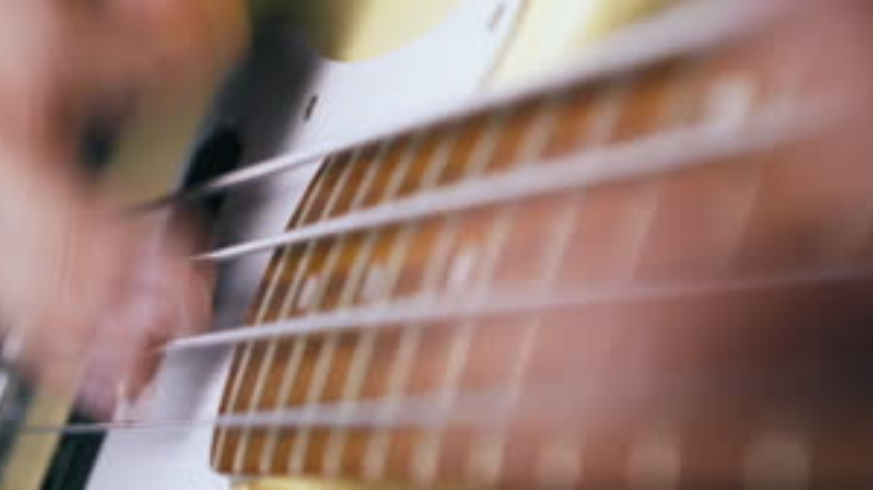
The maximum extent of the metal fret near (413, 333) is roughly 0.06 m.
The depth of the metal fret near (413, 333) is 0.25 m.
